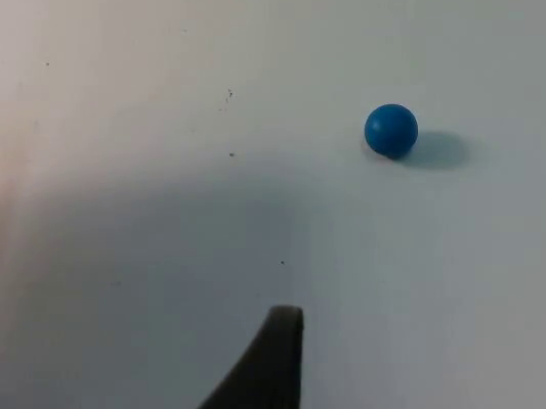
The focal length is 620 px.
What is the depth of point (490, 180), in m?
0.514
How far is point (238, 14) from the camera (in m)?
0.687
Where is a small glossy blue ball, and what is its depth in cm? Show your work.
Position in the image: (391, 129)
Endpoints: (367, 118), (415, 142)
Span in pixels = sqrt((415 - 367)^2 + (142 - 118)^2) = 54 px
Real span: about 4.5 cm
Depth = focal length * real span / span in pixels = 620 * 4.5 / 54 = 51.7 cm
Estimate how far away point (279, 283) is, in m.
0.458
